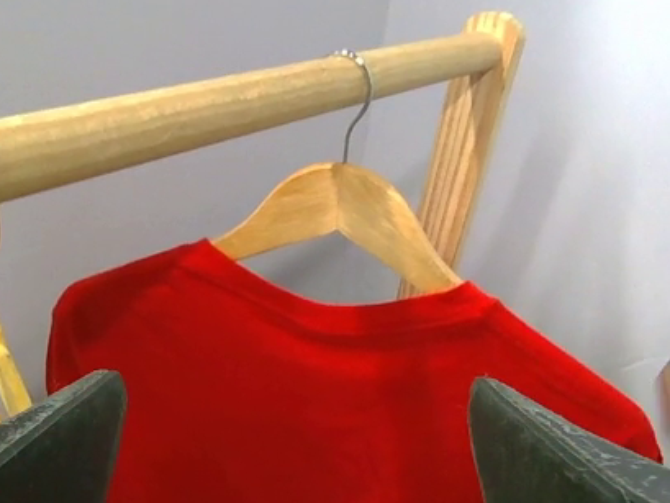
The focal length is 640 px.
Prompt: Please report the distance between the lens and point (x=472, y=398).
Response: Approx. 5.5 in

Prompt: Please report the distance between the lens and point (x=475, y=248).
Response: Approx. 36.0 in

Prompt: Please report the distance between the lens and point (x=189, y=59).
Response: Approx. 27.9 in

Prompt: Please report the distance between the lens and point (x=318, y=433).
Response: Approx. 18.7 in

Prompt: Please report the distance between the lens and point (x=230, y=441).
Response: Approx. 19.6 in

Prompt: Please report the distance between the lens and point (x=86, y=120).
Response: Approx. 9.3 in

